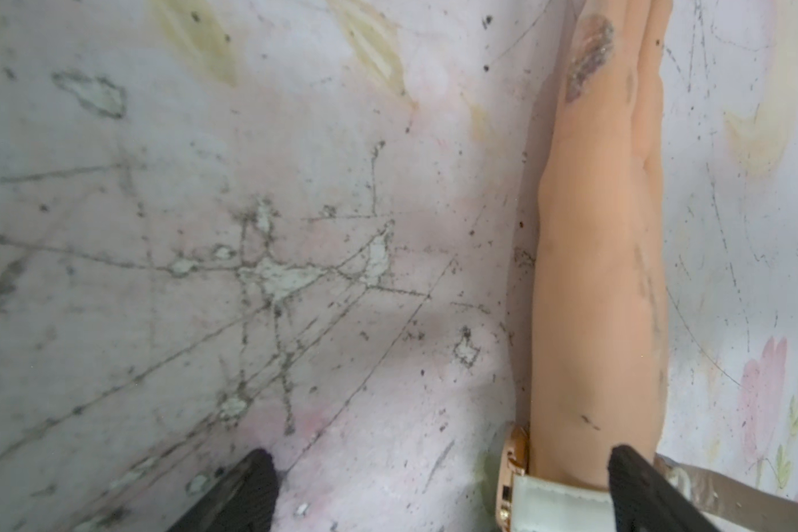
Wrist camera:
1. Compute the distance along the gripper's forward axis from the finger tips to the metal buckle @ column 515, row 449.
3.1 centimeters
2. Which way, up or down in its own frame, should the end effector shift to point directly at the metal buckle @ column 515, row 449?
down
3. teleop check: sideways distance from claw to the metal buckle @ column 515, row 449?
2.7 centimeters right
